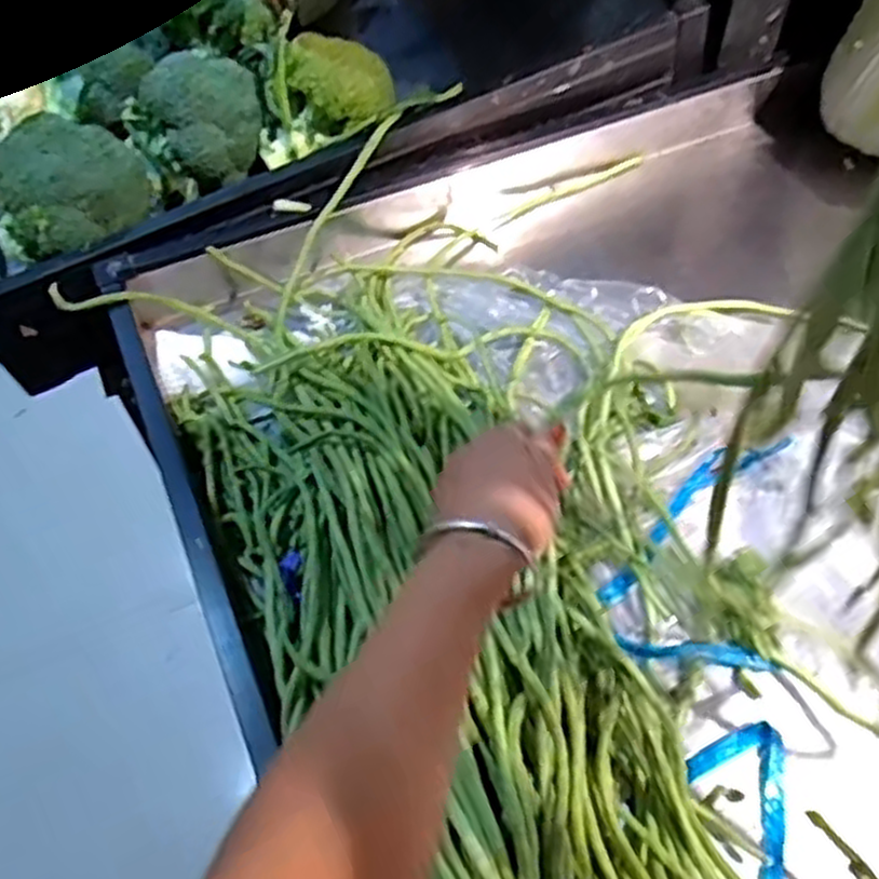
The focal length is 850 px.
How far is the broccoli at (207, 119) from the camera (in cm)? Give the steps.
Edge pixels: (207, 56), (207, 186)
Real size ≈ 13.0 cm
Size in pixels = 186 - 56 = 130 px
Depth = focal length × real size / size in pixels = 850 × 13.0 / 130 = 85.0 cm
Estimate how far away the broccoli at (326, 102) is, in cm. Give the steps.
Edge pixels: (286, 14), (285, 165)
Real size ≈ 14.9 cm
Size in pixels = √((286 - 285)² + (165 - 14)²) = 151 px
Depth = focal length × real size / size in pixels = 850 × 14.9 / 151 = 83.9 cm
